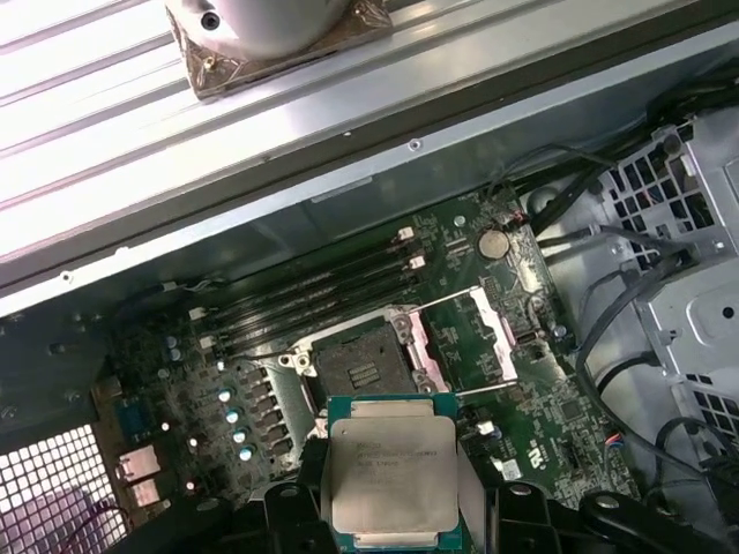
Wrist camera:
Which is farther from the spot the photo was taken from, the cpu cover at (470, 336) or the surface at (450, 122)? The cpu cover at (470, 336).
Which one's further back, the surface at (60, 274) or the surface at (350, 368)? The surface at (350, 368).
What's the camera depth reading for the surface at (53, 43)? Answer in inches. 14.0in.
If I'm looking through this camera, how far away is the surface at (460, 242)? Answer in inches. 12.5in.
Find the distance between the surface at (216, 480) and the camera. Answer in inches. 12.1in.
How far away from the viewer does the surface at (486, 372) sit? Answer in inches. 12.2in.
